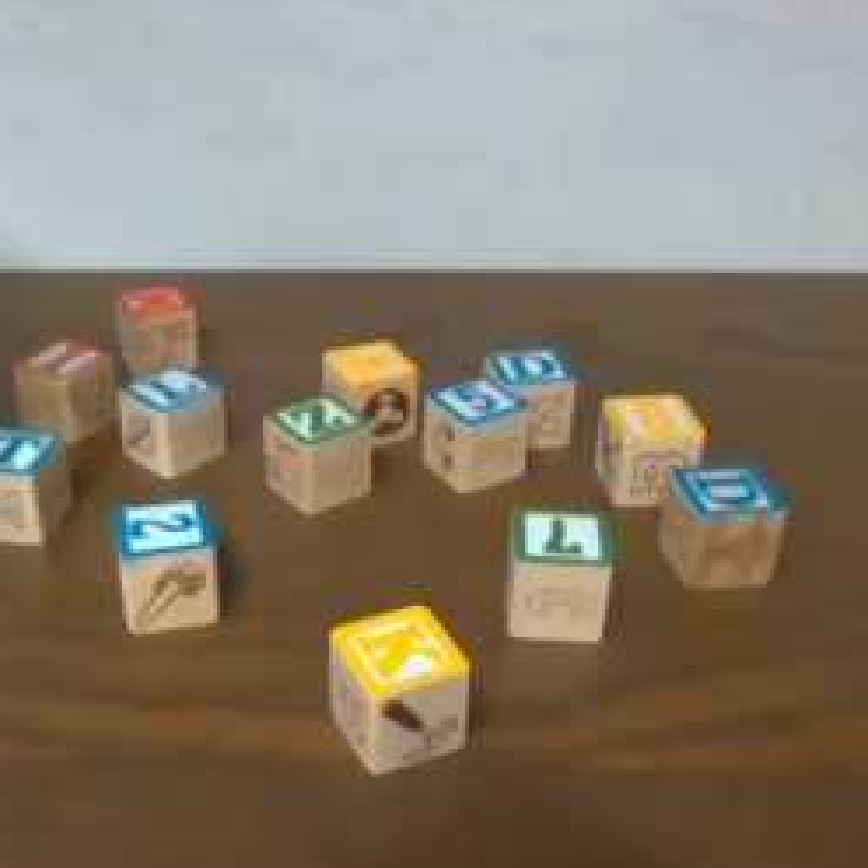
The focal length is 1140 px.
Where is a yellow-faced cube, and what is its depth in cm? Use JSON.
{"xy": [649, 425], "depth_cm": 41.6}
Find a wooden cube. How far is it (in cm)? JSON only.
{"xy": [400, 677], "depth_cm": 30.3}
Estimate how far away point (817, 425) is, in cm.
47.0
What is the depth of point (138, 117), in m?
0.574
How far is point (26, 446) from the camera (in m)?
0.401
